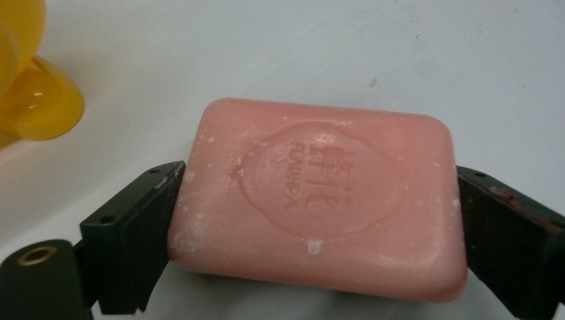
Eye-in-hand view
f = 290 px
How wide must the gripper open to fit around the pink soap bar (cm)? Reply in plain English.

Somewhere near 6.6 centimeters.

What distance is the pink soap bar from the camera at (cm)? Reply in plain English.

6.7 centimeters from the camera.

